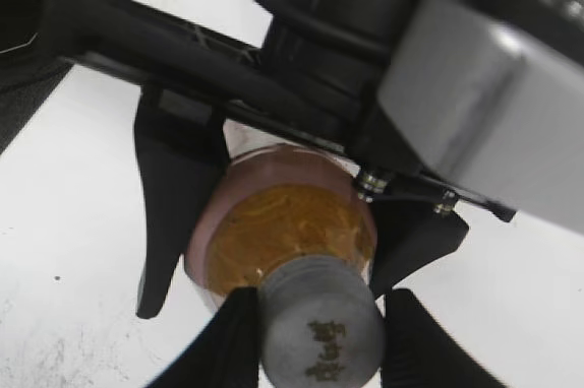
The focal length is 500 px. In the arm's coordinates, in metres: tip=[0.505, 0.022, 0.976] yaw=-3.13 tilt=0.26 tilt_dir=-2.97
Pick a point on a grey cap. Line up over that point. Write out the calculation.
Grey cap: at (322, 319)
Spot straight below the gripper: (323, 329)
Offset right in the image ≈ -0.005 m
Offset up in the image ≈ 0.012 m
Image right, in the arm's axes = (cos(yaw), sin(yaw)) = (cos(-3.13), sin(-3.13)) = (-1.000, -0.012)
Image up, in the arm's axes = (-sin(yaw), cos(yaw)) = (0.012, -1.000)
Move = offset right × image right + offset up × image up = -0.005 × (-1.000, -0.012) + 0.012 × (0.012, -1.000) = (0.005, -0.012) m
Goal = tip + move = (0.505, 0.022) + (0.005, -0.012) = (0.510, 0.010) m
Length of the move = √(0.005² + (-0.012)²) = 0.013 m
Already lined up (within 0.02 m)? 0.013 < 0.02, so yes
